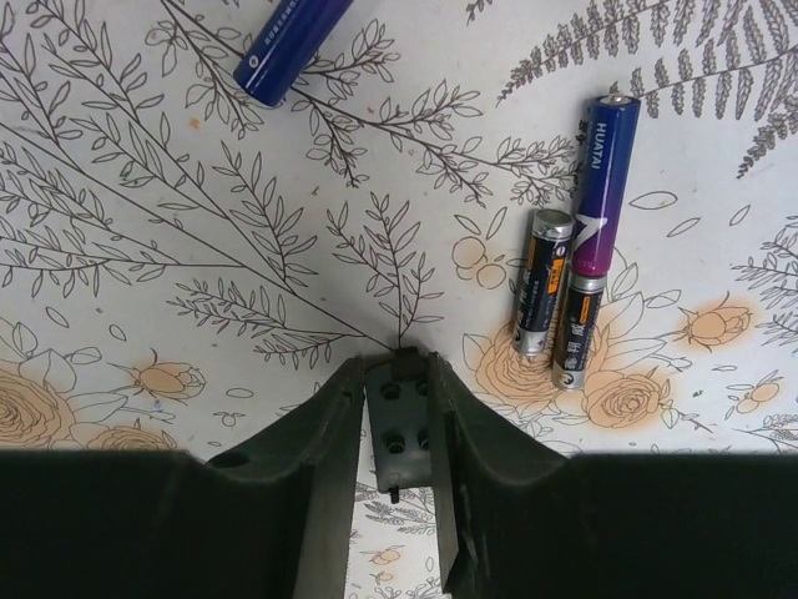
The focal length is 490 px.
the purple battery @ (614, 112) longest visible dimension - 4 centimetres
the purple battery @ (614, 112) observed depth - 10 centimetres
